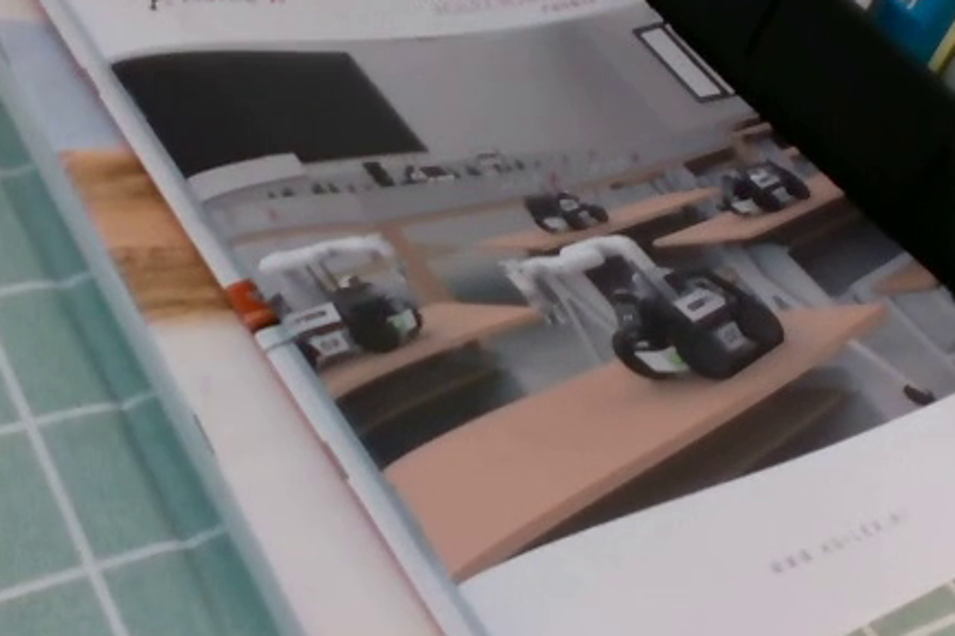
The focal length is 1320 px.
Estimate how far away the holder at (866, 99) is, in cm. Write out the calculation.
Real size ≈ 5.1 cm
Opposite edges: (825, 172), (923, 65)
Size in pixels = √((923 - 825)² + (172 - 65)²) = 145 px
Distance = focal length · real size / size in pixels = 1320 · 5.1 / 145 = 46.4 cm
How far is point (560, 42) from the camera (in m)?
0.473
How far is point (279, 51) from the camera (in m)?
0.427
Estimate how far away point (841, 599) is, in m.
0.327
